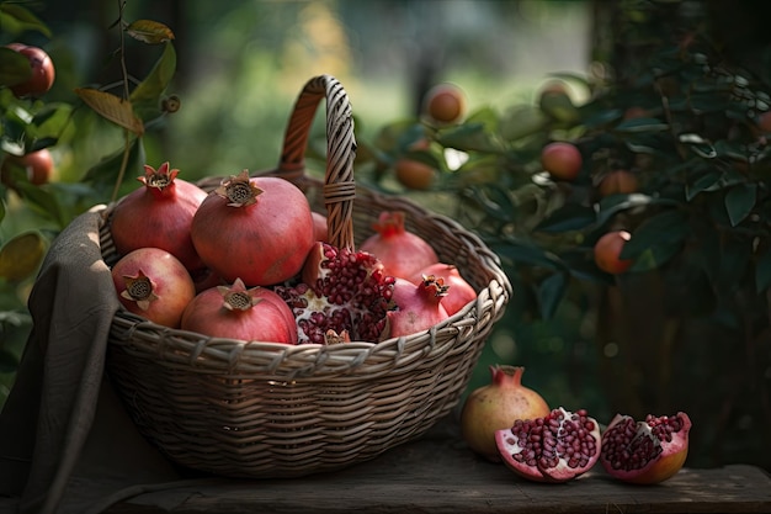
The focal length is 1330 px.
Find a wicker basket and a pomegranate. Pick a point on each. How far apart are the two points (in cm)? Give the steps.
Wicker basket: at (307, 382), depth ≈ 102.5 cm
Pomegranate: at (254, 229), depth ≈ 109.5 cm
Gap in the image plane ≈ 12.8 cm
Depth gap = 109.5 - 102.5 = 7.0 cm
Straight-line distance = √(gap in the image plane² + depth gap²) = √(12.8² + 7.0²) = 14.6 cm
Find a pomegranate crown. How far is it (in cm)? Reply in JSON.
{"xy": [239, 190], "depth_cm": 108.6}
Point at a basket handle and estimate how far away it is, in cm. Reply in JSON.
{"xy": [334, 152], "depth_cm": 113.7}
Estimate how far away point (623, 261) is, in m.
1.292
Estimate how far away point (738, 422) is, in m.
1.475
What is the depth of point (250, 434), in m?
1.041
